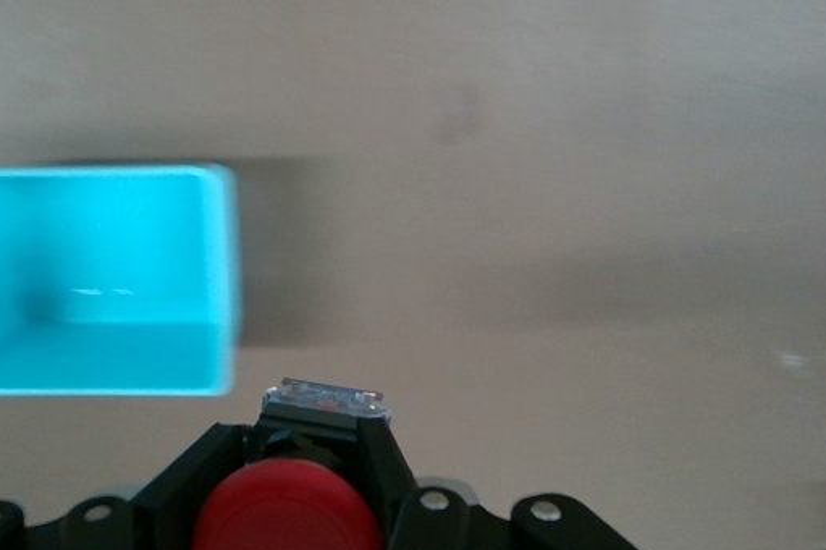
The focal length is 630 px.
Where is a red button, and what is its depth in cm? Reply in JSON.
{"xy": [290, 526], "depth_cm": 11.6}
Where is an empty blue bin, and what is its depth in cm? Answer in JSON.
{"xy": [60, 290], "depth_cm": 36.3}
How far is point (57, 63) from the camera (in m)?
0.34
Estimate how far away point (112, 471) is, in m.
0.39
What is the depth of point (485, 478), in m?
0.38
